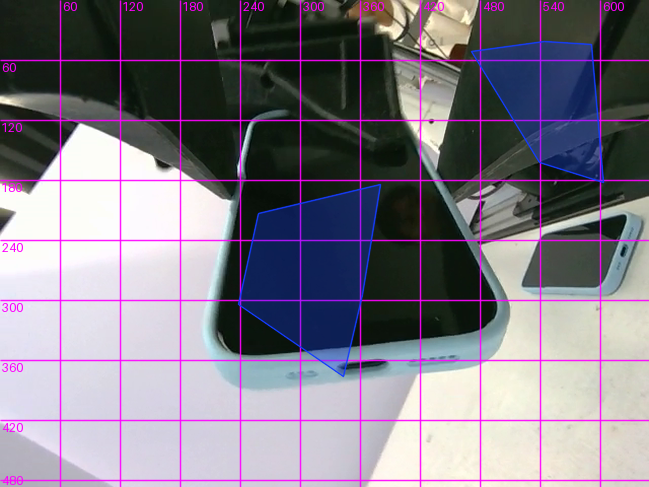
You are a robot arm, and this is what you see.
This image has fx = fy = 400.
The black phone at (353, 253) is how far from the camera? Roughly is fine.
0.11 meters

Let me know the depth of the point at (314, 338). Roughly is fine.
0.09 meters

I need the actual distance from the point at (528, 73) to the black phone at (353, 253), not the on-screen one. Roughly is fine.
0.06 meters

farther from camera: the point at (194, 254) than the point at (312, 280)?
Yes

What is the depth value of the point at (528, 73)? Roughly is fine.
0.08 meters

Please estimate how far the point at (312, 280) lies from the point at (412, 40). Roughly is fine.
0.87 meters

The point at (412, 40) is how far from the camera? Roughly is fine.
0.83 meters

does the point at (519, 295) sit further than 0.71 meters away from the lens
No

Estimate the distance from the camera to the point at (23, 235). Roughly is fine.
0.86 meters

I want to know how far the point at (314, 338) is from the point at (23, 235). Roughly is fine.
1.02 meters

